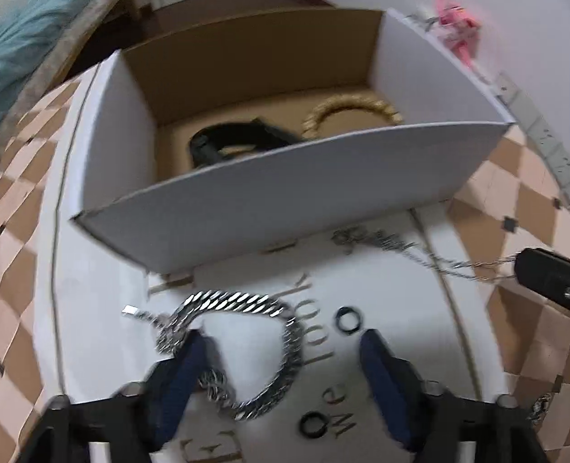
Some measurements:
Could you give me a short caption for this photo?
Gripper reaching for a braided bracelet

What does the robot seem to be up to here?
Sorting jewellery into a box

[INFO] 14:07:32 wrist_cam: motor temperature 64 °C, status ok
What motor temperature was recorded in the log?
The log recorded a motor temperature of 64 °C.

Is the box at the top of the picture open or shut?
It is open, with a few things visible inside.

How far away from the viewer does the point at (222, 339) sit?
12.0 cm

